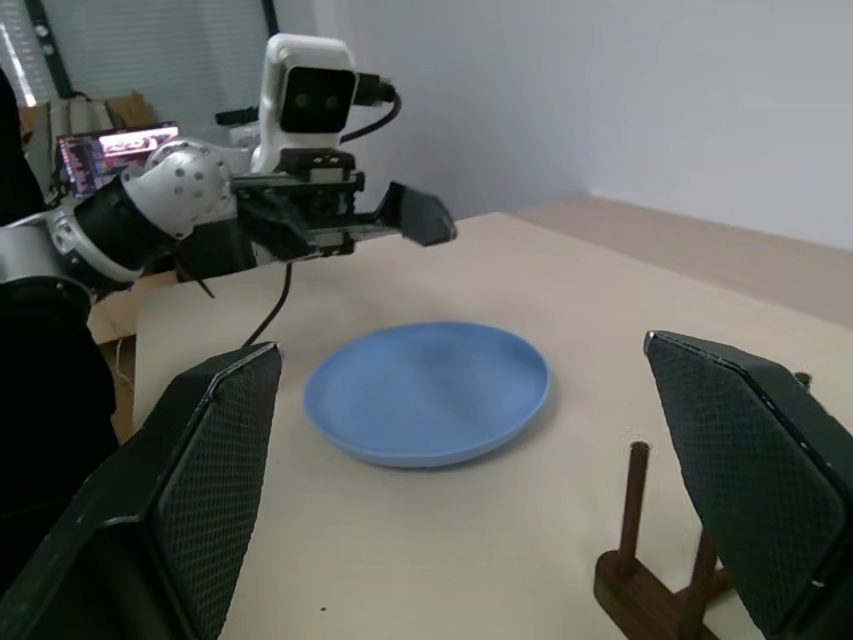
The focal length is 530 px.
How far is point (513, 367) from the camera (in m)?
0.419
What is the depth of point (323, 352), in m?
0.516
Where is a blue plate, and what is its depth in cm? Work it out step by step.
Position in the image: (433, 394)
Edges: (305, 394), (545, 394)
Size in the image = 545 - 305 = 240 px
Real size ≈ 18.4 cm
Distance from the camera = focal length * real size / size in the image = 530 * 18.4 / 240 = 40.6 cm
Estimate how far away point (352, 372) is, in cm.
44.8
